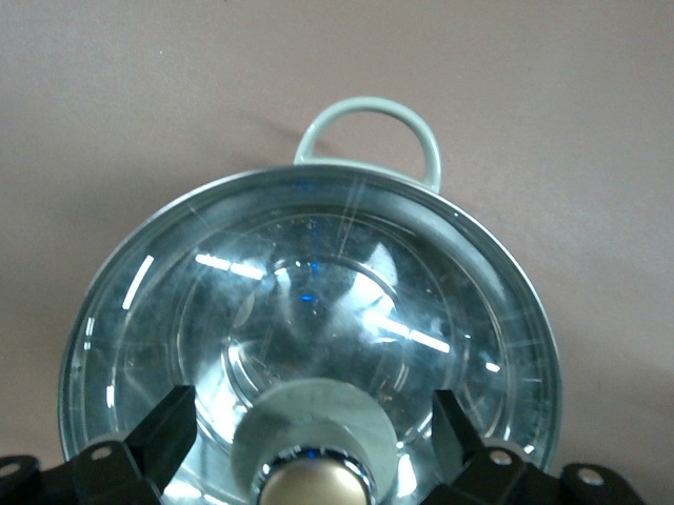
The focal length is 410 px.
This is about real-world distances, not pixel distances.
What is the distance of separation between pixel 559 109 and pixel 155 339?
1.065ft

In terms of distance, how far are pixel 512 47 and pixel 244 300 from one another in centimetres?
26.8

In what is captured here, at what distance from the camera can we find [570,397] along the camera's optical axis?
345 mm

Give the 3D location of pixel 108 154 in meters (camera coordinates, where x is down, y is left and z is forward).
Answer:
(-0.077, 0.172, 0.302)

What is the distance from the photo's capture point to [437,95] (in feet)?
1.005

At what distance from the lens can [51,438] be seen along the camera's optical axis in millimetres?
330

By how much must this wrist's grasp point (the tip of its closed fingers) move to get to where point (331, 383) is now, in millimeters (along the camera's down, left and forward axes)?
(-10, -7, 3)

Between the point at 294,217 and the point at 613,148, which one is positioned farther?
the point at 613,148

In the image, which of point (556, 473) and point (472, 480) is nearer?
point (472, 480)

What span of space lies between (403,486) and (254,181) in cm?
18.0

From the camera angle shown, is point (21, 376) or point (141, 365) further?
point (21, 376)

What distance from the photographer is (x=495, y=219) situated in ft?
1.054

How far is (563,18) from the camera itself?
0.302 m

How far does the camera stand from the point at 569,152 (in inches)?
12.46

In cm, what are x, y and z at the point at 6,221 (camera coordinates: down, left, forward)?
(-2.7, 25.2, 30.5)

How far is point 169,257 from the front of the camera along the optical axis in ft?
0.645

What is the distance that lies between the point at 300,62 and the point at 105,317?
21.8 cm

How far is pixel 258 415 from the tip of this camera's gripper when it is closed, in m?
0.022

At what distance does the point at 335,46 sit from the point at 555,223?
218 mm

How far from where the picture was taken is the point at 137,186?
306mm

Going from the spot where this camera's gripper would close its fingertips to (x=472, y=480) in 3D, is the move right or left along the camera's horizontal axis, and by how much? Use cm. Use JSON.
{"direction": "right", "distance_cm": 4.1}

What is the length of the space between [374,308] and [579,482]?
0.160 meters

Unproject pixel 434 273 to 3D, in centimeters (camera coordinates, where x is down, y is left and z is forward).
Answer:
(0.9, -5.1, 22.2)

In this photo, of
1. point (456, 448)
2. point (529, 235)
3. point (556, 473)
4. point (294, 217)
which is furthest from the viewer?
point (556, 473)

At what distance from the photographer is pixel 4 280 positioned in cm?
31.1

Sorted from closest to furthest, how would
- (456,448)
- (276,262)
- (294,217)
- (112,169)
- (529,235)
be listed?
(456,448) < (294,217) < (276,262) < (112,169) < (529,235)

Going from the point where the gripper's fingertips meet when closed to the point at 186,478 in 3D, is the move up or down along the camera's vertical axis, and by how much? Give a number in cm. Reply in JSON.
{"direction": "down", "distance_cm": 5.3}
